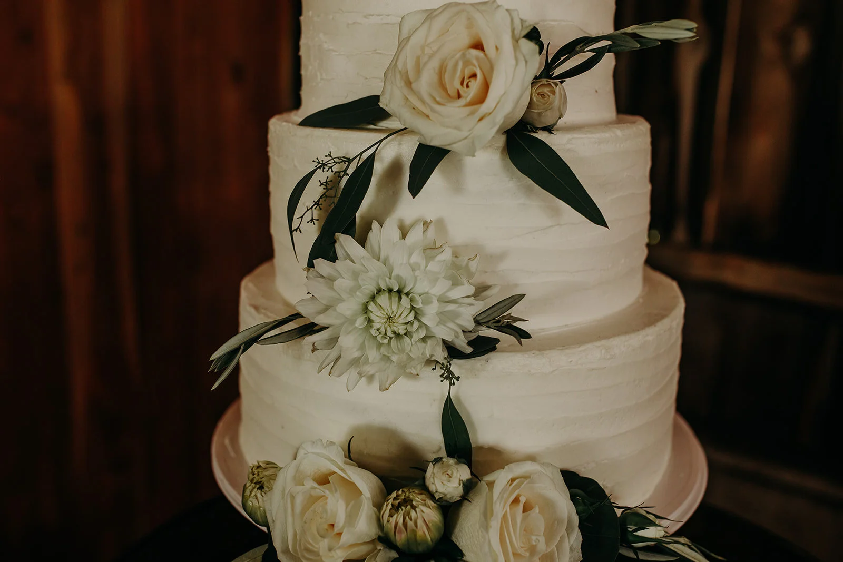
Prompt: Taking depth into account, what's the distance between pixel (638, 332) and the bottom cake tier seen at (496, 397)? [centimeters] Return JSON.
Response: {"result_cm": 9.8}

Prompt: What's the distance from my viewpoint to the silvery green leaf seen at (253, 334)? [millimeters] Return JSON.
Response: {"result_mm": 565}

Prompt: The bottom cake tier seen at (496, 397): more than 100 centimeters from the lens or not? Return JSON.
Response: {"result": false}

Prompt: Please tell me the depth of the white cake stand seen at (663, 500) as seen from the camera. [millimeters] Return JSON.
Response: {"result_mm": 648}

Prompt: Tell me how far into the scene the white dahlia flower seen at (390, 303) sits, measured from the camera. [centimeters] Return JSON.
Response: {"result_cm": 52.3}

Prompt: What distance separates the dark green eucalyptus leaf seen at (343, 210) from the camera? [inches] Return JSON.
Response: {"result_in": 21.7}

